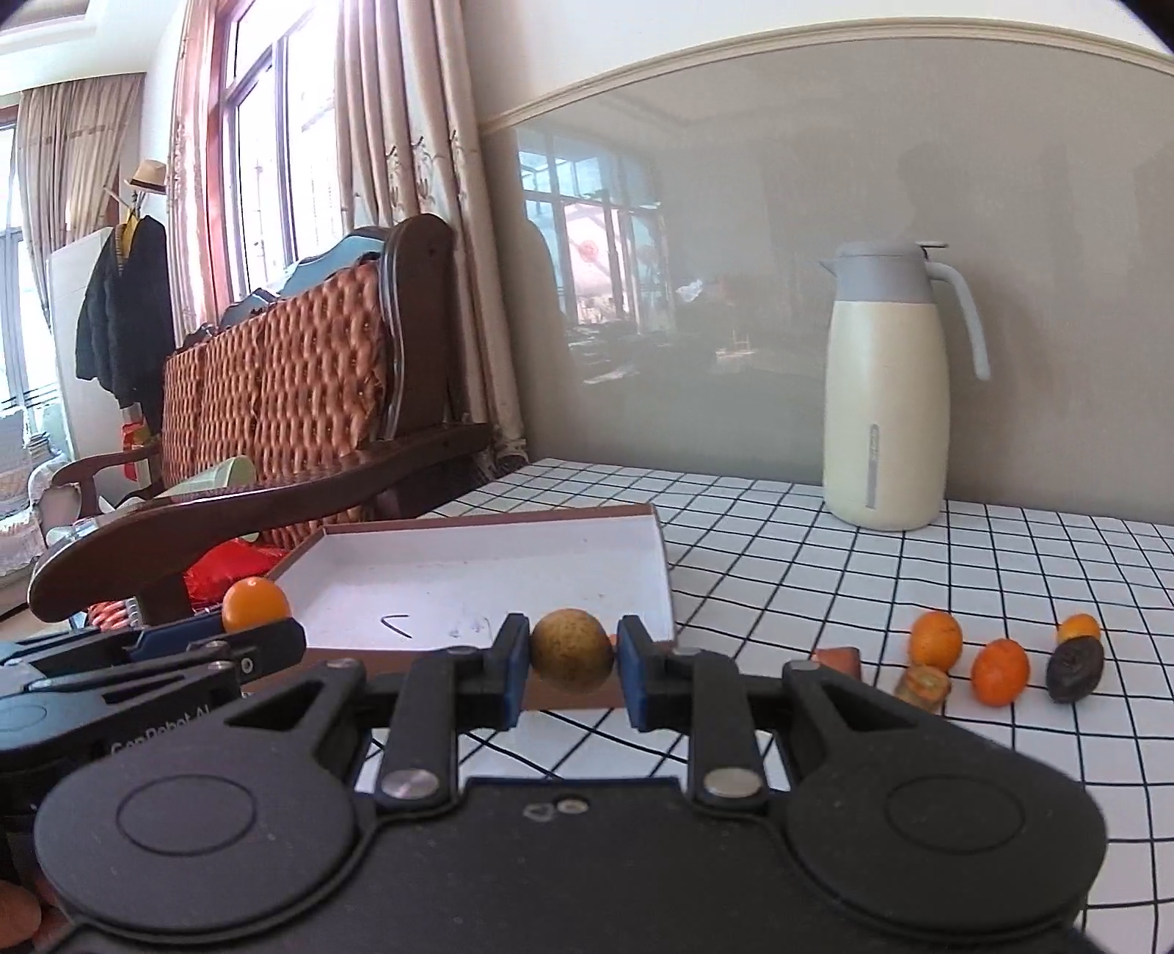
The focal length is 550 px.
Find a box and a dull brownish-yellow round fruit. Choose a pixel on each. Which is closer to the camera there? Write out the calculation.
Box: pixel (381, 594), depth ≈ 46.0 cm
Dull brownish-yellow round fruit: pixel (572, 654), depth ≈ 12.3 cm
Comparison: 12.3 < 46.0
Answer: dull brownish-yellow round fruit
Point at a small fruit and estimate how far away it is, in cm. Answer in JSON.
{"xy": [1000, 671], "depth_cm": 22.7}
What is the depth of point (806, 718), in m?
0.07
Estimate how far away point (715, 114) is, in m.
0.54
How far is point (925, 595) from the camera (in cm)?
35.8
